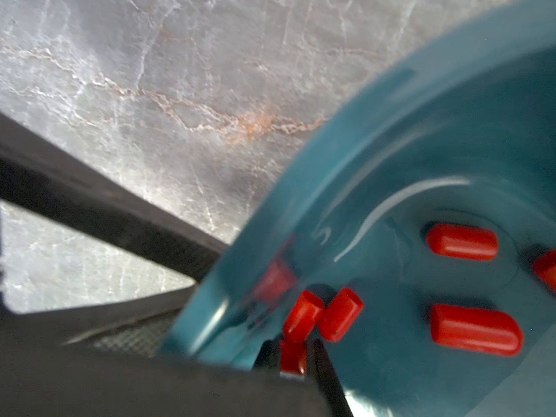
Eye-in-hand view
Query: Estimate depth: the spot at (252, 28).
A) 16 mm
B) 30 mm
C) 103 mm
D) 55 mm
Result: C
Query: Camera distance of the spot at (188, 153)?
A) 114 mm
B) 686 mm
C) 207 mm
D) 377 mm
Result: A
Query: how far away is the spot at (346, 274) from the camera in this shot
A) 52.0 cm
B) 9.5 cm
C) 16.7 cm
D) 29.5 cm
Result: B
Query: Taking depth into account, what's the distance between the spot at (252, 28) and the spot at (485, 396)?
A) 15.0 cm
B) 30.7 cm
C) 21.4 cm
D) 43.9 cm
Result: A
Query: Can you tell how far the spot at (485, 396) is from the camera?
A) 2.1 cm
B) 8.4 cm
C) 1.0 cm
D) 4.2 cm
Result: B
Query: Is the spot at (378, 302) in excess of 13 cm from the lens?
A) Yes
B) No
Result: B
